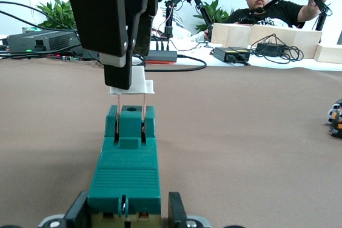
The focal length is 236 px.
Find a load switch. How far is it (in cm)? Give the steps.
Pixel: (127, 171)
Opposite edges: (95, 168), (158, 168)
Apparent size = 158 - 95 = 63 px
Actual size ≈ 4.2 cm
Depth = focal length * actual size / apparent size = 236 * 4.2 / 63 = 15.7 cm
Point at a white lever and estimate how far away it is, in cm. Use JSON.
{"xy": [140, 85], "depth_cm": 19.7}
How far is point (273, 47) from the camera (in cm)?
82.2
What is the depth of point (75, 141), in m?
0.249
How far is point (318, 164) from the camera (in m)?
0.221
